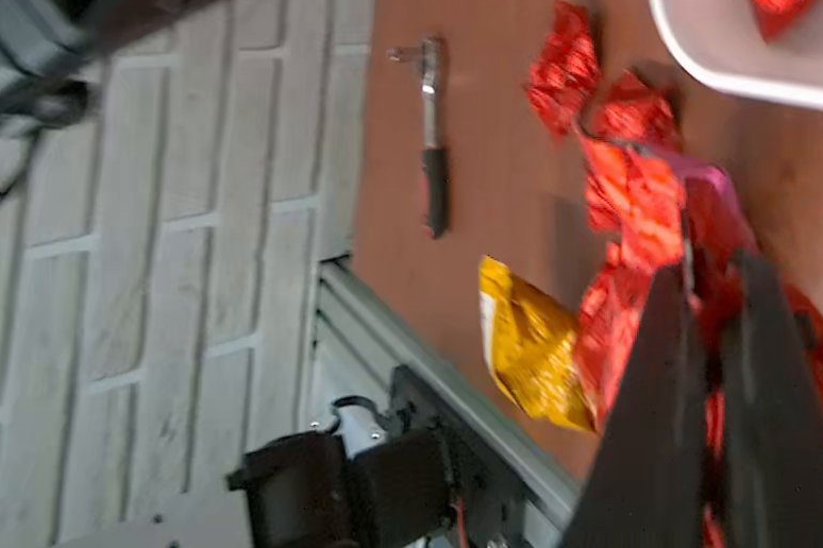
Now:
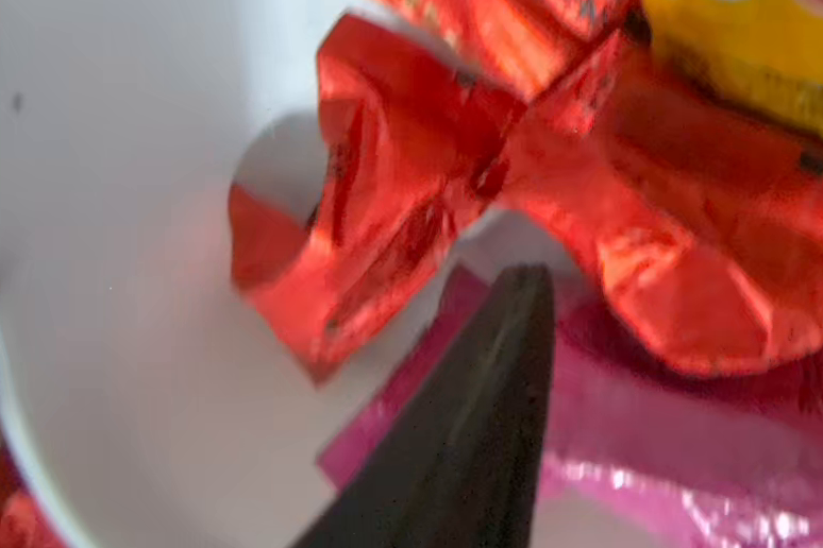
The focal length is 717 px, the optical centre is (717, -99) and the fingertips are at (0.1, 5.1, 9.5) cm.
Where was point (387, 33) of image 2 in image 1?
out of view
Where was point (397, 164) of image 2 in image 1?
out of view
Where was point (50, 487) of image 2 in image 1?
[673, 41]
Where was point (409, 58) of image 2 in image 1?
out of view
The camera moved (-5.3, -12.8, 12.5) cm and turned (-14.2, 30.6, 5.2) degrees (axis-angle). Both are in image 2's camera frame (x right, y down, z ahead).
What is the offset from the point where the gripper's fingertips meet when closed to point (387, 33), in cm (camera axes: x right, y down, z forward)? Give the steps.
Same point in image 1: out of view, so can't triangulate
Depth by eye: about 16.5 cm
Right of the camera: about -7.6 cm
Down from the camera: about 2.8 cm
Offset = (right, down, depth) - fingertips = (-7.6, 2.8, 16.5) - (0.1, 5.1, 9.5) = (-7.7, -2.3, 7.0) cm
Between the fingers? no
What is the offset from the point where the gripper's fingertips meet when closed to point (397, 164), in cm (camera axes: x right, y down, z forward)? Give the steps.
Same point in image 1: out of view, so can't triangulate
Depth by eye: about 15.4 cm
Right of the camera: about -6.9 cm
Down from the camera: about 5.3 cm
Offset = (right, down, depth) - fingertips = (-6.9, 5.3, 15.4) - (0.1, 5.1, 9.5) = (-7.0, 0.2, 5.9) cm
Between the fingers? no
